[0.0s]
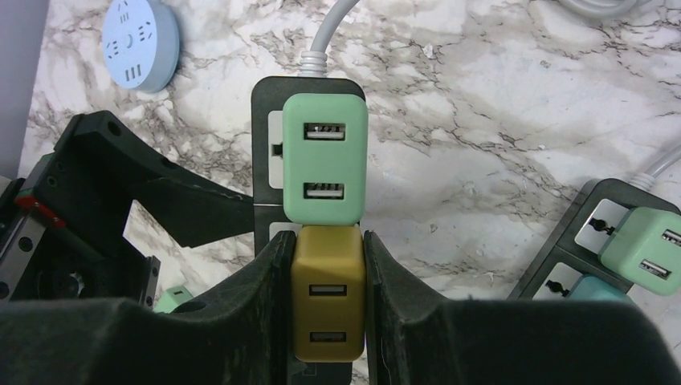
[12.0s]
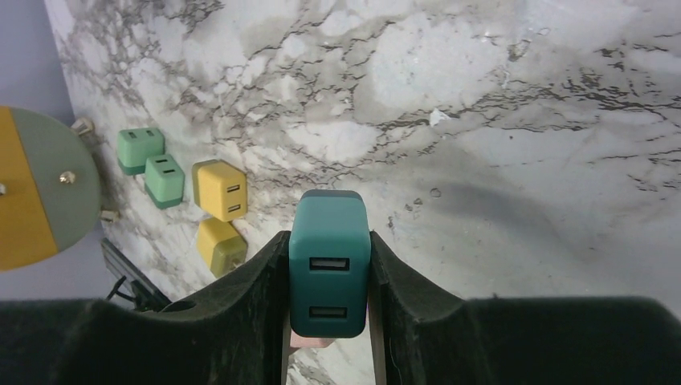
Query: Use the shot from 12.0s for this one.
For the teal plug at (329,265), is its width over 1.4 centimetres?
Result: Yep.
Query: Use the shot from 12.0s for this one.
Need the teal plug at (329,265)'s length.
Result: 5.4 centimetres.
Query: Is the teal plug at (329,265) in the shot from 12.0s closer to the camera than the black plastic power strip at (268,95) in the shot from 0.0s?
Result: Yep.
